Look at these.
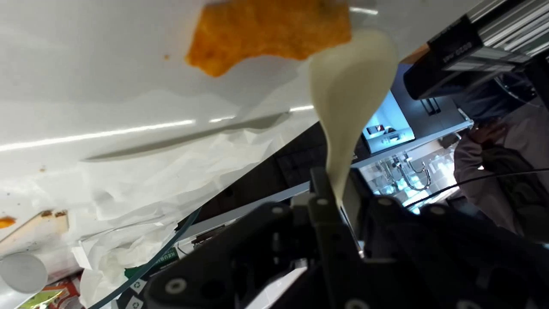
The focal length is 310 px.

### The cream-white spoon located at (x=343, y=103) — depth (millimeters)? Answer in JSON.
{"result_mm": 145}

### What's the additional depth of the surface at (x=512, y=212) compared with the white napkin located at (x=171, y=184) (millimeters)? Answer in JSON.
{"result_mm": 1068}

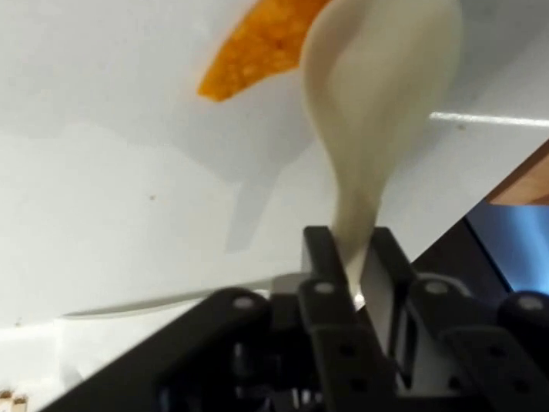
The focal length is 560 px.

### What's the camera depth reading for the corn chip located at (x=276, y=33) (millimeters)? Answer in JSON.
{"result_mm": 129}

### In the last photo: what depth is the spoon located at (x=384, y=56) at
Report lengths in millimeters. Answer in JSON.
{"result_mm": 139}

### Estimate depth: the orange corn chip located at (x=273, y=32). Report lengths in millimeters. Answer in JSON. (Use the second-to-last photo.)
{"result_mm": 99}

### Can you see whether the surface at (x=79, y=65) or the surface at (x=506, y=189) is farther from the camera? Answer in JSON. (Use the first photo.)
{"result": "surface at (x=506, y=189)"}

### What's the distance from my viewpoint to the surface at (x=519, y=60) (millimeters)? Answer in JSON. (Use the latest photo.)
{"result_mm": 173}

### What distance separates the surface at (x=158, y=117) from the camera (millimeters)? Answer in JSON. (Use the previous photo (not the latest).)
{"result_mm": 129}

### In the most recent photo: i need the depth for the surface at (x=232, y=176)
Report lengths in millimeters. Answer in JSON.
{"result_mm": 173}

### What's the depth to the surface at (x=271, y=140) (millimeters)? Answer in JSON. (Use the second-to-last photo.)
{"result_mm": 230}

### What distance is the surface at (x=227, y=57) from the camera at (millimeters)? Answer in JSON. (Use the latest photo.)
{"result_mm": 132}

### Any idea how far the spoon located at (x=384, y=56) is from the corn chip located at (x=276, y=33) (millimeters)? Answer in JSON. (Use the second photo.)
{"result_mm": 28}

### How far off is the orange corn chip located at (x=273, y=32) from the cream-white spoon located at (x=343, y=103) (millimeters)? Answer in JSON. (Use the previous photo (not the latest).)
{"result_mm": 58}

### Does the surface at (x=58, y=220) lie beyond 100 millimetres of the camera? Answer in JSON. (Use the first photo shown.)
{"result": true}

